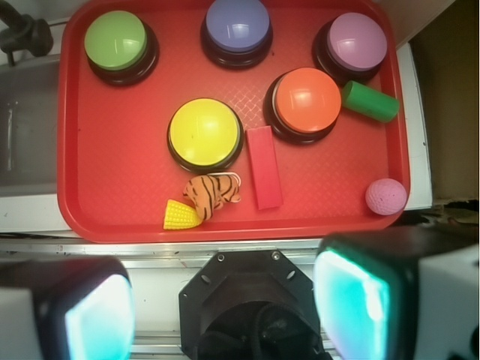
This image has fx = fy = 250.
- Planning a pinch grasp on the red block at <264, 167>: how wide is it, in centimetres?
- 3.0 centimetres
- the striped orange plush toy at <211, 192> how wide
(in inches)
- 1.5 inches
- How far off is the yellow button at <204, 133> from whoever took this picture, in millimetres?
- 257 millimetres
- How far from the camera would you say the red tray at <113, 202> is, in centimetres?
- 28.7 centimetres
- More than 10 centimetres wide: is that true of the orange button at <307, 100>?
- No
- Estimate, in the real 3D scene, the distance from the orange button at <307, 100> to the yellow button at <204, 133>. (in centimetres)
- 11.6 centimetres
